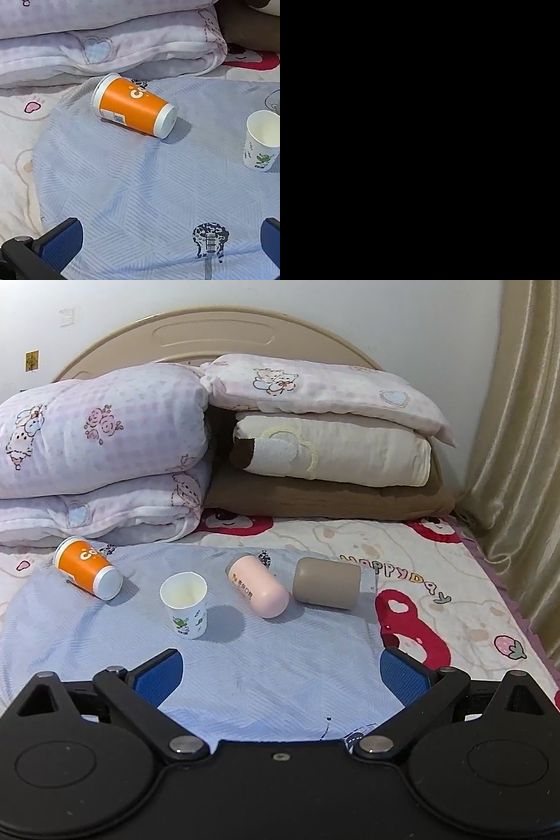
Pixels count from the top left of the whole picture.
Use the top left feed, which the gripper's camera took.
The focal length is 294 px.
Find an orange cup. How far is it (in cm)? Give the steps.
Position in the image: (133, 104)
Opposite edges: (95, 89), (173, 127)
Apparent size = sqrt((173 - 95)^2 + (127 - 89)^2) = 87 px
True size ≈ 15.1 cm
Depth = focal length * true size / apparent size = 294 * 15.1 / 87 = 51.0 cm
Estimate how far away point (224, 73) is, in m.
0.643
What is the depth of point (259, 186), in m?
0.446
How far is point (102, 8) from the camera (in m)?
0.497
